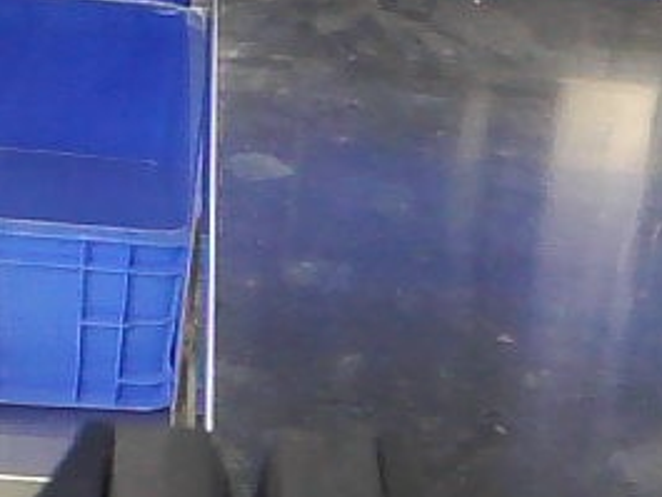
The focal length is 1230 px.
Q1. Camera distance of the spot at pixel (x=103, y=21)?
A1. ~104.5 cm

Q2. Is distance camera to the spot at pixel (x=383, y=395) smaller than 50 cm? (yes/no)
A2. yes

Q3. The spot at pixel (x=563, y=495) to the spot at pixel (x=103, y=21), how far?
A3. ~80.4 cm

